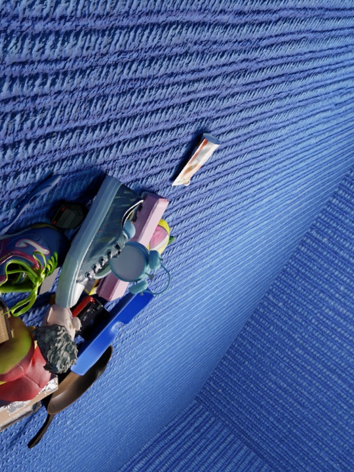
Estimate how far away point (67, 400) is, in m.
1.508
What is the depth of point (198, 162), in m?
1.228
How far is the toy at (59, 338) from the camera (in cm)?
110.8
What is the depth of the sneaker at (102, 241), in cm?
99.6
